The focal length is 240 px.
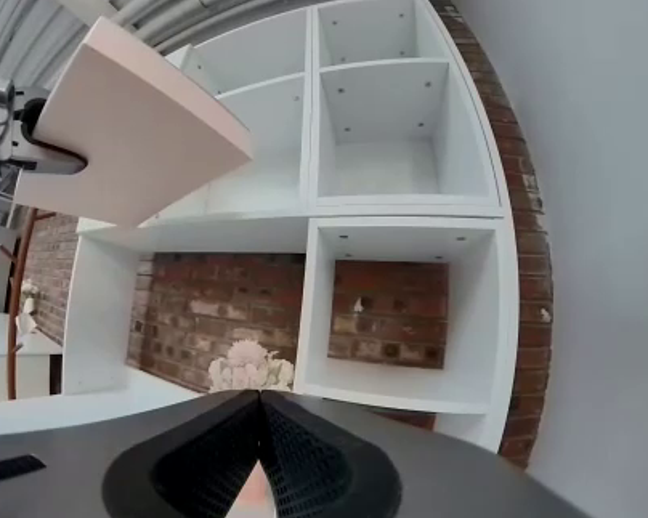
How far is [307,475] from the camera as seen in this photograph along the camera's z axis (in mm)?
66

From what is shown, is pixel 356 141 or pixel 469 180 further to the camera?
pixel 356 141

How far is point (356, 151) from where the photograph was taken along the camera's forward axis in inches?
25.83

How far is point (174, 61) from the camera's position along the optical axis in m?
0.56

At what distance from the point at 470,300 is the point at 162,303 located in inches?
35.09

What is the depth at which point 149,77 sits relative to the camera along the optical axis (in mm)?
157

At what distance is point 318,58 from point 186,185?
0.40 m

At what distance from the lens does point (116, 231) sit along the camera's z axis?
0.48 m

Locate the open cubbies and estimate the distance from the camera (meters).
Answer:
(395, 175), 0.624 meters

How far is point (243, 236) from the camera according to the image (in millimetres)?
503

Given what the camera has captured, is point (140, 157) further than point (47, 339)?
No

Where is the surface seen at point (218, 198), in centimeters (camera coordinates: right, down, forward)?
(-32.3, -19.8, 70.7)

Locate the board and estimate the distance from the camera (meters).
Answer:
[127,121], 0.182 meters

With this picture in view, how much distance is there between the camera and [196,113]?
21.6 cm

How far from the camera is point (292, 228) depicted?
1.437 feet

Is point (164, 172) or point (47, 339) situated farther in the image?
point (47, 339)

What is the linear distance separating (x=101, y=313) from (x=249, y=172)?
0.66 m

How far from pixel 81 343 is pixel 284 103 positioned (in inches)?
34.92

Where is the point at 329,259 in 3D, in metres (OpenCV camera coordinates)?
(0.012, 0.000, 0.489)
